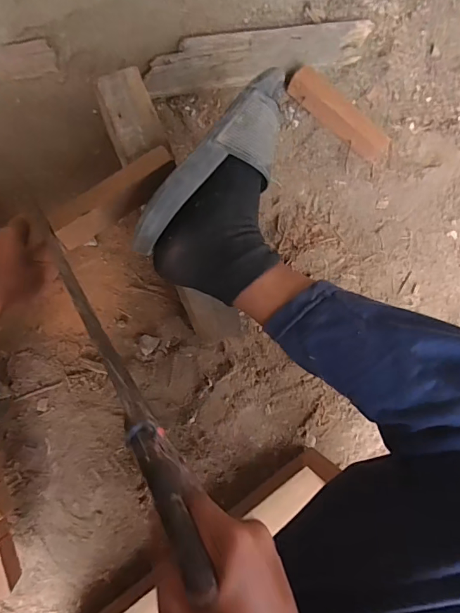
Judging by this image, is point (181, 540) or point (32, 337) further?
point (32, 337)

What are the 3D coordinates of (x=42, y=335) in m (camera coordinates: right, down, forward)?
(-0.257, 0.040, 0.581)

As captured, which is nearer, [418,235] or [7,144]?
[7,144]

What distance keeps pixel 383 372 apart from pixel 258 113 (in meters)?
0.294

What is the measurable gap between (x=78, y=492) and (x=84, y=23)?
2.150 feet

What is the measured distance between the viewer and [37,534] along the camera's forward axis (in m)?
0.549

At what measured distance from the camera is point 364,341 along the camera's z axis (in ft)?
1.298

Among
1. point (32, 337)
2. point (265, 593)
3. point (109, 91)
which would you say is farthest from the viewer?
point (32, 337)

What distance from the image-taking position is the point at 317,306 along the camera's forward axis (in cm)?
41.8

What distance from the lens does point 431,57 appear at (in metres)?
0.707

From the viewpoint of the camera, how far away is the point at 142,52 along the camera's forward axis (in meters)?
0.672

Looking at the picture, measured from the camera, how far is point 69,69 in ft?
1.989

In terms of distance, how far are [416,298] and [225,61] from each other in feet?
1.529

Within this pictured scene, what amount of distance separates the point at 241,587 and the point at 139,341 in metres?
0.407

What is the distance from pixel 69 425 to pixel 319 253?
43.5 cm

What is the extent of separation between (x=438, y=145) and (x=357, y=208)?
17.8 cm

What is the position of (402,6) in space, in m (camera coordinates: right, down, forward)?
(0.280, -0.486, 0.688)

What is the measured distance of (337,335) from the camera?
16.08 inches

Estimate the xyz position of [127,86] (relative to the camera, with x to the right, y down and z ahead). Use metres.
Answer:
(-0.125, -0.266, 0.514)

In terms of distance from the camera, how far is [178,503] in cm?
26.8

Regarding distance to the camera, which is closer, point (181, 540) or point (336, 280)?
point (181, 540)

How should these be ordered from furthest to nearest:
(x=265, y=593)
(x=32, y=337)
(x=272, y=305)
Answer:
(x=32, y=337) → (x=272, y=305) → (x=265, y=593)

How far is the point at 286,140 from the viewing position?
2.155 ft
